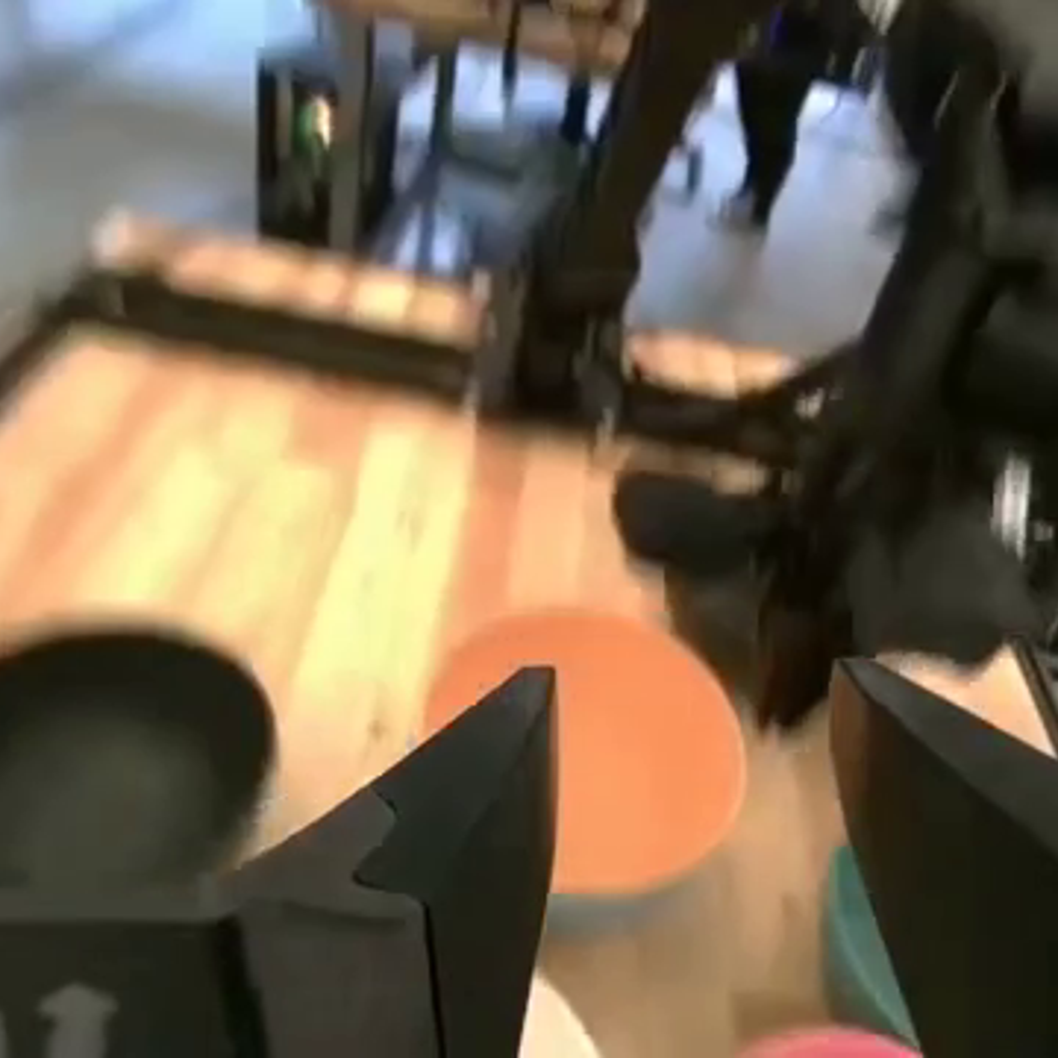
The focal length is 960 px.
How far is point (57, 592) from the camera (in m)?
0.535
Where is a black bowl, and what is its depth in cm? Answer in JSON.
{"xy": [69, 777], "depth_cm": 42.9}
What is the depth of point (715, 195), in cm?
371.7
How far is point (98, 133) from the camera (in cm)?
309.5
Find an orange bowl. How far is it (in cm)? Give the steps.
Position in the image: (648, 730)
Endpoints: (500, 620), (699, 864)
Size in pixels = sqrt((699 - 500)^2 + (864 - 620)^2) = 315 px
Actual size: about 15.2 cm
Depth = focal length * actual size / size in pixels = 960 * 15.2 / 315 = 46.3 cm
